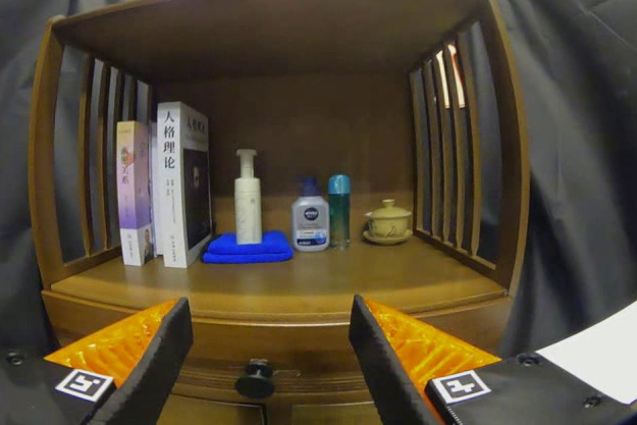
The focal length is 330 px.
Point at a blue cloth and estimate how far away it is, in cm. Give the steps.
Pixel: (224, 253)
Endpoints: (205, 250), (290, 246)
Span in pixels = √((290 - 205)² + (250 - 246)²) = 85 px
Actual span ≈ 12.5 cm
Depth = focal length · actual span / span in pixels = 330 · 12.5 / 85 = 48.5 cm
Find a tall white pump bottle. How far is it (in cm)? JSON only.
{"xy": [247, 184], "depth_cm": 53.7}
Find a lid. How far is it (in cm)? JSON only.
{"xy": [387, 212], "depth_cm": 53.7}
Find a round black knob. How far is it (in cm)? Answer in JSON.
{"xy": [256, 385], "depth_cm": 25.5}
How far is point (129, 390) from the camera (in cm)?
6.6
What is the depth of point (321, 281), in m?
0.388
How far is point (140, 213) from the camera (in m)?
0.448
